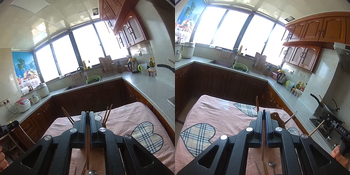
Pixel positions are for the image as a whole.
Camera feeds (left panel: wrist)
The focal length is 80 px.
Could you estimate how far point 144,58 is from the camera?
46.93 inches

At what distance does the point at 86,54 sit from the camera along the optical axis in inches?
79.58

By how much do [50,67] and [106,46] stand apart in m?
1.70

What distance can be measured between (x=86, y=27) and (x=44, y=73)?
184.1 cm

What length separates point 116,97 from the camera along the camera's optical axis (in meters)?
1.44

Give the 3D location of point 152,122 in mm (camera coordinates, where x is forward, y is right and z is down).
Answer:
(320, 361, 187)

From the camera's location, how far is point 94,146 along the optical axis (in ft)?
0.21

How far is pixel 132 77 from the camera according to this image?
1.08m

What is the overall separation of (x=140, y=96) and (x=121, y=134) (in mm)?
492

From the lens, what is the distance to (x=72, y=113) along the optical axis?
167.9 centimetres

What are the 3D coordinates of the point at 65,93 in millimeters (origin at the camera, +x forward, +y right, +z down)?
(1567, -418, 122)

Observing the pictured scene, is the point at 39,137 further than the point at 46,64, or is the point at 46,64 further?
the point at 46,64

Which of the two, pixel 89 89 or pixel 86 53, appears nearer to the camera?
pixel 89 89

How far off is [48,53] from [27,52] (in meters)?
0.70

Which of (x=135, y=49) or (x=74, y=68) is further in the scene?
(x=74, y=68)

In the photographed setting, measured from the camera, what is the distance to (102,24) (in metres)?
1.70

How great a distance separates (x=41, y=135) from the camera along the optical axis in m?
1.03

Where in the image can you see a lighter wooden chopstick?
(87,152)
